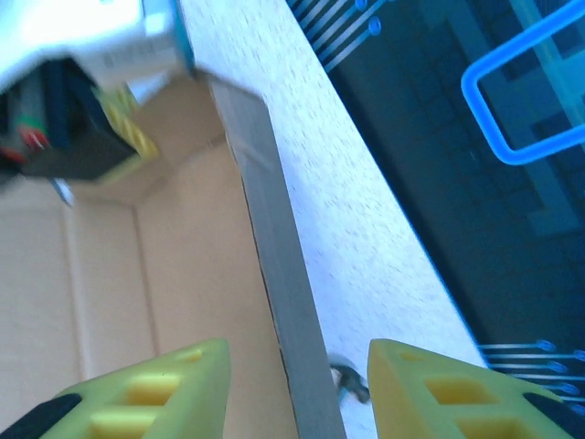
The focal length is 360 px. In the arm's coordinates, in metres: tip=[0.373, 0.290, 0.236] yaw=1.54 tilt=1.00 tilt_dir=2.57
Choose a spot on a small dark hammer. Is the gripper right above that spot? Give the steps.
Small dark hammer: pixel (350, 380)
Where the gripper would land: (106, 353)
Offset right in the image ~ 0.234 m
Offset up in the image ~ -0.028 m
Image right, in the arm's axes = (cos(yaw), sin(yaw)) = (cos(1.54), sin(1.54)) = (0.031, 1.000)
Image up, in the arm's axes = (-sin(yaw), cos(yaw)) = (-1.000, 0.031)
Move = offset right * image right + offset up * image up = 0.234 * (0.031, 1.000) + (-0.028) * (-1.000, 0.031) = (0.035, 0.233) m
Goal = tip + move = (0.373, 0.290) + (0.035, 0.233) = (0.408, 0.523) m
Distance to move = sqrt(0.035**2 + 0.233**2) = 0.236 m
Lined up (within 0.02 m)? 0.236 >= 0.02, so no
